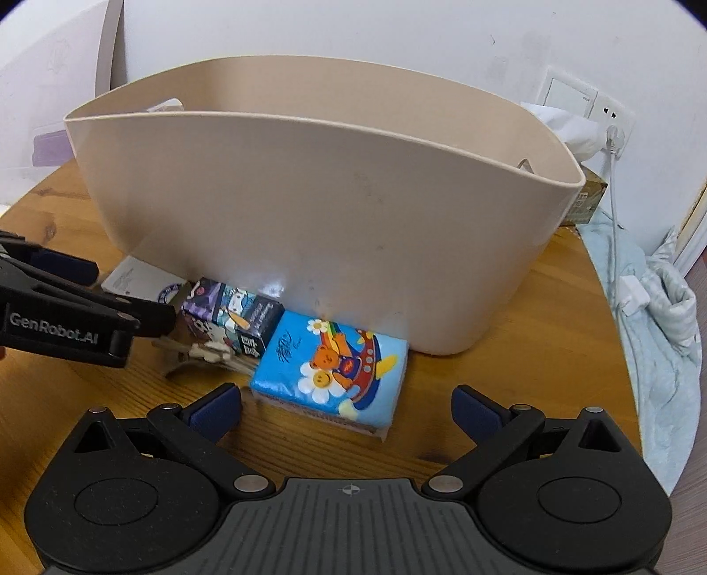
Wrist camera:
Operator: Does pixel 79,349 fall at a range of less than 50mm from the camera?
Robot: no
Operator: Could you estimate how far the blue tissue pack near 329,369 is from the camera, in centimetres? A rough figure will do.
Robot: 15cm
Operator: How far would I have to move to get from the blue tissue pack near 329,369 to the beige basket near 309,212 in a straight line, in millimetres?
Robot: 69mm
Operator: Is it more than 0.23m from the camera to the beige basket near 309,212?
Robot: no
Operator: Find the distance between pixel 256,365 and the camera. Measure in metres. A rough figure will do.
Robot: 0.16m
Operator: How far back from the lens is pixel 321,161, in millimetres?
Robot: 97mm
